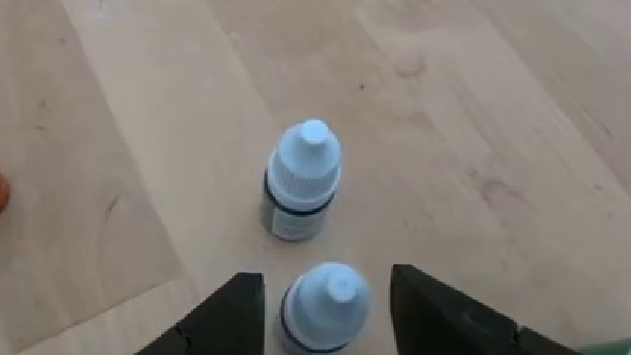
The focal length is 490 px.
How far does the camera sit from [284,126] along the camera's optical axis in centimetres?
15.7

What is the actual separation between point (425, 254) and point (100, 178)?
9.7 cm

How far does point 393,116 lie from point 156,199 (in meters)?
0.080

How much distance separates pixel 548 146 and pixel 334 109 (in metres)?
0.071

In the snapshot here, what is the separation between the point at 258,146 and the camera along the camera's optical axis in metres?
0.152

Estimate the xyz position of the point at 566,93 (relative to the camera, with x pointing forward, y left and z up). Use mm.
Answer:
(179, -87, 29)

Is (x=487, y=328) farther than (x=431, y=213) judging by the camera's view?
No

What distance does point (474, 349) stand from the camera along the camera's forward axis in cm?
7.0

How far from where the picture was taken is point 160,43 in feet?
0.541

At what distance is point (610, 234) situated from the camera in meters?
0.154

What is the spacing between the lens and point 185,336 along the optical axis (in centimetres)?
6.8

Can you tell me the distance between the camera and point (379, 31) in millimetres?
180

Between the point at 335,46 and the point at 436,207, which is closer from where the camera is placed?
the point at 436,207

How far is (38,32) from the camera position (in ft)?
0.526

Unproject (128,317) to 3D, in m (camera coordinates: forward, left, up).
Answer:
(0.123, 0.049, -0.037)

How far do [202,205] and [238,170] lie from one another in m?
0.016

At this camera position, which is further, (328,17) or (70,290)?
(328,17)

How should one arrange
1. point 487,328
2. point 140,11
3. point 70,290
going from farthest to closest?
point 140,11 → point 70,290 → point 487,328

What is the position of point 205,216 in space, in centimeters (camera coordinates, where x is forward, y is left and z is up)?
(13.9, 3.2, -1.1)

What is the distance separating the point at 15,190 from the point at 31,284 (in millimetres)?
29

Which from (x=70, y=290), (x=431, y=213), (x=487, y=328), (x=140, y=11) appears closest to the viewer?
(x=487, y=328)

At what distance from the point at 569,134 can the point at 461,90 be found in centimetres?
3.8

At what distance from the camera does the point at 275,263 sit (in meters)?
0.135
